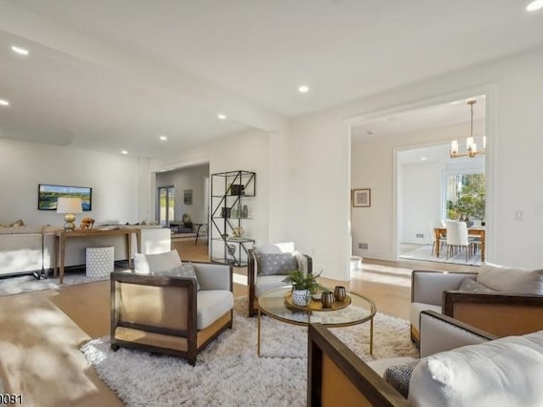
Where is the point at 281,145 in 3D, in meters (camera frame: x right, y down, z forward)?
(0.20, -1.10, 5.44)

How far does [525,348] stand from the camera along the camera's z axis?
31.5 inches

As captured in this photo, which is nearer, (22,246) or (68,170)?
(22,246)

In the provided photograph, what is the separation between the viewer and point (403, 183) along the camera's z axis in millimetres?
10275

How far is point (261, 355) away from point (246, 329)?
53 centimetres

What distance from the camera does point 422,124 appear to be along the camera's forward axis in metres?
5.70

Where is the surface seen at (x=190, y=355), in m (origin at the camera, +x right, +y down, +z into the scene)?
(-0.59, 1.11, 2.09)

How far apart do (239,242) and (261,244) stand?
0.47 meters

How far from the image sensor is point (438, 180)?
377 inches

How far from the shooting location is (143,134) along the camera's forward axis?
6771 mm

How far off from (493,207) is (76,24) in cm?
480

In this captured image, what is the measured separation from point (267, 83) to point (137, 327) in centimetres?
333

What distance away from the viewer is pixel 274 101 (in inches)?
184

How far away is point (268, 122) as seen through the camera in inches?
202

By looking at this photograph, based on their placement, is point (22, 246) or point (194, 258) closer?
point (22, 246)

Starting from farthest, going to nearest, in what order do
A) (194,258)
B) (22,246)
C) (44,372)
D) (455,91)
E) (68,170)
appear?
(68,170) → (194,258) → (22,246) → (455,91) → (44,372)

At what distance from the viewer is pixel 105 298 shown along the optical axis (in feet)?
12.2

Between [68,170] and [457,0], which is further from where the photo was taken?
[68,170]

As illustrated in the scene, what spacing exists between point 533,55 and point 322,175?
2983 mm

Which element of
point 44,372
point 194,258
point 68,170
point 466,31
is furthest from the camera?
point 68,170

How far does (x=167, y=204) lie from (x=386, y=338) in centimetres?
1204

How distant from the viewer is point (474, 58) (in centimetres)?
325

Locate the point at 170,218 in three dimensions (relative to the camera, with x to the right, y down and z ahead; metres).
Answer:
(-4.50, 0.67, 12.90)
